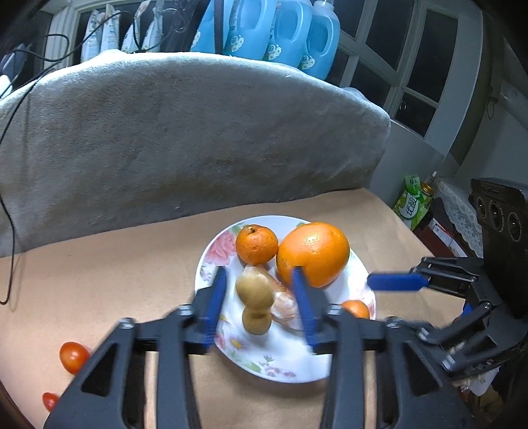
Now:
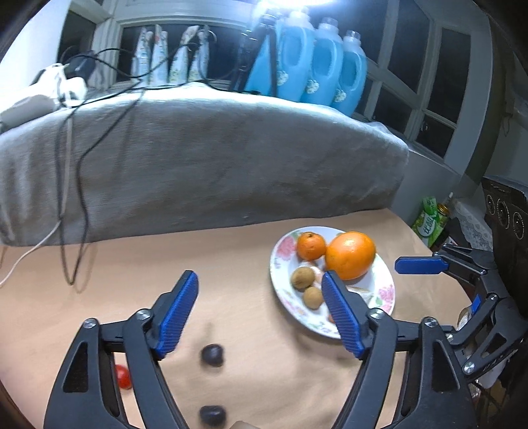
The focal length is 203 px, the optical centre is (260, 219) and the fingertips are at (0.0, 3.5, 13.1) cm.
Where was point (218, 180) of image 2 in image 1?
[129, 164]
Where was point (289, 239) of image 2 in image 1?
[228, 236]
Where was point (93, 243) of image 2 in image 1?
[24, 253]
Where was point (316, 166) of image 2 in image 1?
[264, 135]
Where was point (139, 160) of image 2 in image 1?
[40, 155]
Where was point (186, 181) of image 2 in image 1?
[92, 172]
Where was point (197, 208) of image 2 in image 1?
[112, 202]
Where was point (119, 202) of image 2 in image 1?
[32, 206]
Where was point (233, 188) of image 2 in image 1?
[150, 172]
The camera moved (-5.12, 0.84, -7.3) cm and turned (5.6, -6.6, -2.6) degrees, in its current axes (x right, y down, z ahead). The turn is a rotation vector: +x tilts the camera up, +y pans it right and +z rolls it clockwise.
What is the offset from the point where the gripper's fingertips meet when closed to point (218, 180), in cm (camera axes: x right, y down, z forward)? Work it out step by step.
Same point in image 1: (129, 164)
Lens distortion: too large to triangulate
Estimated depth ≈ 25.2 cm
Right of the camera ≈ -5.3 cm
Down from the camera ≈ -5.0 cm
Offset = (right, down, depth) − fingertips = (-5.3, -5.0, 25.2) − (0.0, 3.5, 13.1) = (-5.3, -8.5, 12.1) cm
Between the fingers? no
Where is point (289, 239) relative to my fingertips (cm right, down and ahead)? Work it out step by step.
Same point in image 1: (228, 236)
Lens distortion: small
With the camera's turn undone = (228, 236) rotated by (-5.6, 6.6, 2.6) degrees = (250, 255)
Disparity in x = 250 − 289 = -39 px
Pixels from centre = 250 − 260 = -10 px
Depth = (focal length × move right − pixels from centre × move ahead) / disparity = (203 × (-5.12) − (-10) × (-7.3)) / (-39) = (-1039.36 − 73) / (-39) = -1112.36 / (-39) = 28.5 cm
Right of the camera ≈ 4.2 cm
Down from the camera ≈ 2.9 cm
Offset = (right, down, depth) − fingertips = (4.2, 2.9, 28.5) − (0.0, 3.5, 13.1) = (4.2, -0.6, 15.4) cm
Between the fingers? no
